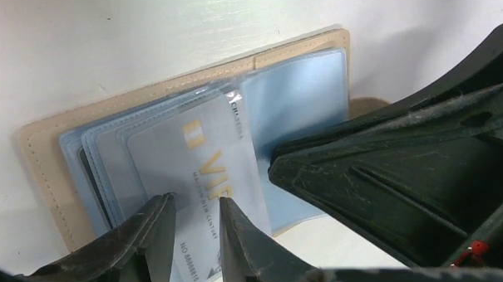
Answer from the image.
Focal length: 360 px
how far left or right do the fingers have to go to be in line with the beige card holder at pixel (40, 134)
5.5 cm left.

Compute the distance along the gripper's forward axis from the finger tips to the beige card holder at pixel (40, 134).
About 0.8 cm.

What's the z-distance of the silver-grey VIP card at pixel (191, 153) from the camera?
About 15.2 cm.

